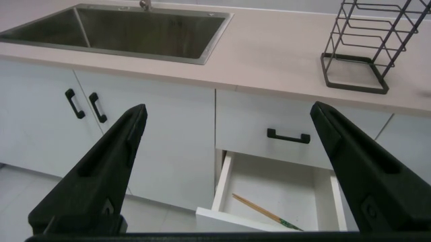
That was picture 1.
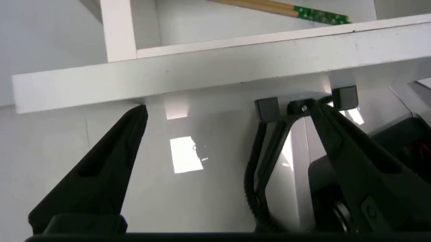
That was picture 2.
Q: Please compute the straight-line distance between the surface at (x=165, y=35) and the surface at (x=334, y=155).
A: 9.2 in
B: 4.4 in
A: A
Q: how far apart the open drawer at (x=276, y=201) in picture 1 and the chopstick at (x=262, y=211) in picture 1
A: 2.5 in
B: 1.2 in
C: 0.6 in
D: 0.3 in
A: A
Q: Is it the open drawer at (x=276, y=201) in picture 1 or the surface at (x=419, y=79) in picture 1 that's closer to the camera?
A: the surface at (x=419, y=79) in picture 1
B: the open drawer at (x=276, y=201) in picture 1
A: A
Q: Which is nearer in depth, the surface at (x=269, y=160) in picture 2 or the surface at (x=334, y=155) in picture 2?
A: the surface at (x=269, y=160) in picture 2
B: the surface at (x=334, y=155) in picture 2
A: B
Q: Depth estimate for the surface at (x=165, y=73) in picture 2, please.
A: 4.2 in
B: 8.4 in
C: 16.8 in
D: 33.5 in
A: A
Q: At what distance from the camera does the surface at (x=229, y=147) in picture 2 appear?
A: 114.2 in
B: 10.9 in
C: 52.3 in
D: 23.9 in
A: D
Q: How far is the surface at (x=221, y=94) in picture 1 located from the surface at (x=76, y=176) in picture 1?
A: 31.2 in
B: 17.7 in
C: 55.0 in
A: B
